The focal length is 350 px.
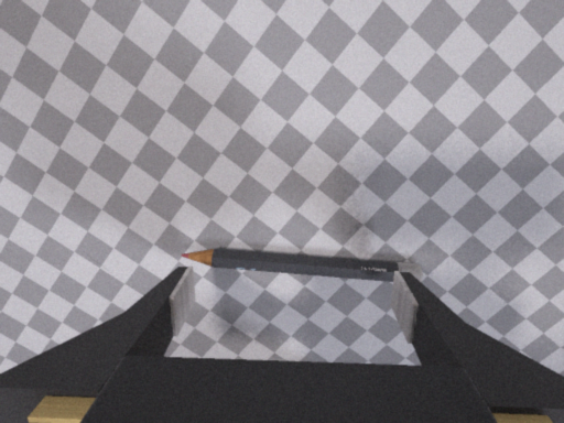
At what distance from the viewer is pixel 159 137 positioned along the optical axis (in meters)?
0.134

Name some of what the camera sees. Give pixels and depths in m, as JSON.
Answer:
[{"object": "pencil", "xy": [303, 264], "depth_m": 0.142}]

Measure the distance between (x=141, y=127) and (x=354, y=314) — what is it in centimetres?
12.1

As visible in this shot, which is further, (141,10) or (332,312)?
(332,312)

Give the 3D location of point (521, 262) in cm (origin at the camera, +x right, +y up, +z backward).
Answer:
(10.3, -2.2, -14.9)

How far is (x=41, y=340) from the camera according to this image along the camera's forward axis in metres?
0.170

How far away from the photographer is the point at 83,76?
0.417 feet

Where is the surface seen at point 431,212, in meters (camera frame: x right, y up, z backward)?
(0.061, 0.000, -0.142)

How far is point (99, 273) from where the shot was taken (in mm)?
156

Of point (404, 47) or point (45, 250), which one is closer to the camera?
point (404, 47)

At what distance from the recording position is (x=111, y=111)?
0.431 feet

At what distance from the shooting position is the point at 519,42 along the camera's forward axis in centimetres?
12.0

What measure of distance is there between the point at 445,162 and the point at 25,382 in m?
0.144

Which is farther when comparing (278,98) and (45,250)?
(45,250)

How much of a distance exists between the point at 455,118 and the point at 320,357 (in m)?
0.122

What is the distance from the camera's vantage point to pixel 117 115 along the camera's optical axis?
0.432 ft

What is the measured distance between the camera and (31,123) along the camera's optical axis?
0.134 m

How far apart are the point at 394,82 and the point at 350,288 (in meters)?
0.087
